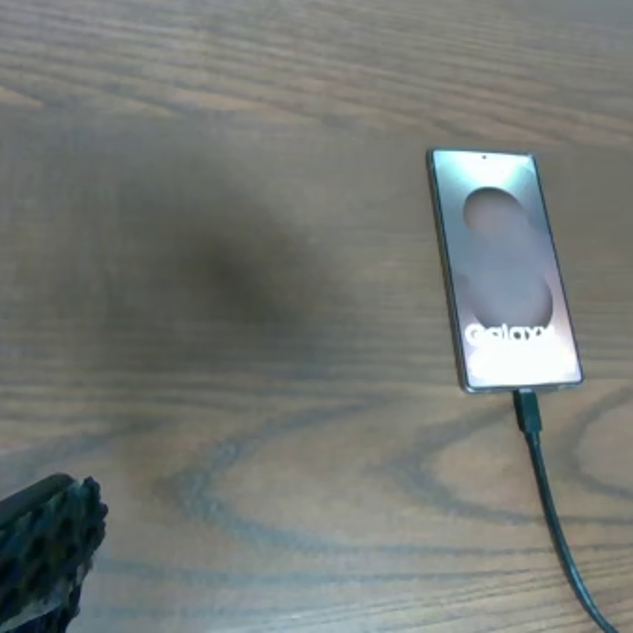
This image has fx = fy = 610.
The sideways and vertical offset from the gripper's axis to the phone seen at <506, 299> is 74 mm right and 92 mm down.
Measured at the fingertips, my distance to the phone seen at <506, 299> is 288 mm.
